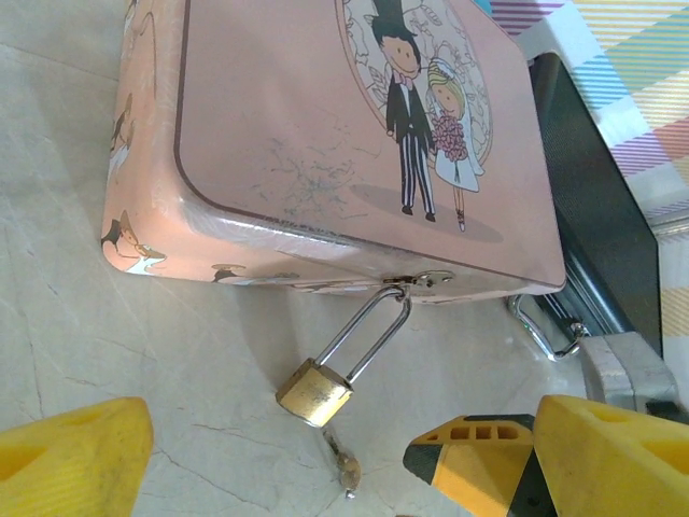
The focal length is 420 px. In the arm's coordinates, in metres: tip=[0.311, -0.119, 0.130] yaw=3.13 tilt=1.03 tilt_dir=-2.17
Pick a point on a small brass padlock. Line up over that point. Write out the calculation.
Small brass padlock: at (314, 391)
Where the gripper would land: (155, 415)
Offset right in the image ≈ 0.065 m
Offset up in the image ≈ 0.010 m
Image right, in the arm's axes = (cos(yaw), sin(yaw)) = (cos(3.13), sin(3.13)) = (-1.000, 0.012)
Image up, in the arm's axes = (-sin(yaw), cos(yaw)) = (-0.012, -1.000)
Move = offset right × image right + offset up × image up = 0.065 × (-1.000, 0.012) + 0.010 × (-0.012, -1.000) = (-0.065, -0.009) m
Target = tip + move = (0.311, -0.119) + (-0.065, -0.009) = (0.246, -0.128) m
Length of the move = √((-0.065)² + (-0.009)²) = 0.066 m
Lined up already (within 0.02 m)? 0.066 ≥ 0.02, so no
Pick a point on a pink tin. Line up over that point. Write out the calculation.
Pink tin: at (324, 141)
Where the gripper would land: (155, 415)
Offset right in the image ≈ 0.014 m
Offset up in the image ≈ 0.089 m
Image right, in the arm's axes = (cos(yaw), sin(yaw)) = (cos(3.13), sin(3.13)) = (-1.000, 0.012)
Image up, in the arm's axes = (-sin(yaw), cos(yaw)) = (-0.012, -1.000)
Move = offset right × image right + offset up × image up = 0.014 × (-1.000, 0.012) + 0.089 × (-0.012, -1.000) = (-0.015, -0.089) m
Target = tip + move = (0.311, -0.119) + (-0.015, -0.089) = (0.296, -0.208) m
Length of the move = √((-0.015)² + (-0.089)²) = 0.090 m
Lined up already (within 0.02 m)? 0.090 ≥ 0.02, so no
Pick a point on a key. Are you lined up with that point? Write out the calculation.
Key: at (345, 466)
Where the gripper would land: (155, 415)
Offset right in the image ≈ 0.103 m
Offset up in the image ≈ -0.028 m
Image right, in the arm's axes = (cos(yaw), sin(yaw)) = (cos(3.13), sin(3.13)) = (-1.000, 0.012)
Image up, in the arm's axes = (-sin(yaw), cos(yaw)) = (-0.012, -1.000)
Move = offset right × image right + offset up × image up = 0.103 × (-1.000, 0.012) + (-0.028) × (-0.012, -1.000) = (-0.103, 0.029) m
Target = tip + move = (0.311, -0.119) + (-0.103, 0.029) = (0.208, -0.090) m
Length of the move = √((-0.103)² + 0.029²) = 0.107 m
Lined up (within 0.02 m)? 0.107 ≥ 0.02, so no
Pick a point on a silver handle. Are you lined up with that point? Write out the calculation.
Silver handle: at (544, 329)
Where the gripper would land: (155, 415)
Offset right in the image ≈ 0.358 m
Offset up in the image ≈ 0.072 m
Image right, in the arm's axes = (cos(yaw), sin(yaw)) = (cos(3.13), sin(3.13)) = (-1.000, 0.012)
Image up, in the arm's axes = (-sin(yaw), cos(yaw)) = (-0.012, -1.000)
Move = offset right × image right + offset up × image up = 0.358 × (-1.000, 0.012) + 0.072 × (-0.012, -1.000) = (-0.359, -0.068) m
Target = tip + move = (0.311, -0.119) + (-0.359, -0.068) = (-0.048, -0.187) m
Length of the move = √((-0.359)² + (-0.068)²) = 0.365 m
Lined up (within 0.02 m)? 0.365 ≥ 0.02, so no
